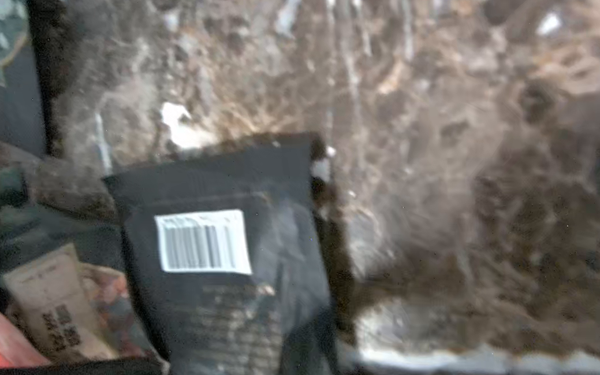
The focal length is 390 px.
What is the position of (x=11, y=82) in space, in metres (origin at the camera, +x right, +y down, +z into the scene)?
(-0.099, -0.034, 0.143)

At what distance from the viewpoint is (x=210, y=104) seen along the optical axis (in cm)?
11.1

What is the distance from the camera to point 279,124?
10.1 cm

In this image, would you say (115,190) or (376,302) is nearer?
(376,302)

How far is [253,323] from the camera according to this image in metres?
0.12

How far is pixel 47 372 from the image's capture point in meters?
0.10

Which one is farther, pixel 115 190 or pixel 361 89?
pixel 115 190

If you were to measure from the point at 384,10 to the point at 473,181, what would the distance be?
0.04 m

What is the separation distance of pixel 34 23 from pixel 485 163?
152 mm

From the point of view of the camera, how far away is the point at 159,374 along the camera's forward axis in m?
0.13

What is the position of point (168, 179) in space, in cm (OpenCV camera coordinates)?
(-4.0, -0.2, 12.3)

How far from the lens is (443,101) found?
0.265ft

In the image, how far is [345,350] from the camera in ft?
0.34

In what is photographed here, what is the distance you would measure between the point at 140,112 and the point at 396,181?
82mm

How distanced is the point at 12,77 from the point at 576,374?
183mm

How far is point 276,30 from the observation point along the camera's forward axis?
9.7cm

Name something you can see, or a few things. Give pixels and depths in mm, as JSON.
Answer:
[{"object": "black barcoded tea bag", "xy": [226, 257], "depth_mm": 117}]

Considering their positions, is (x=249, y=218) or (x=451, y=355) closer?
(x=451, y=355)
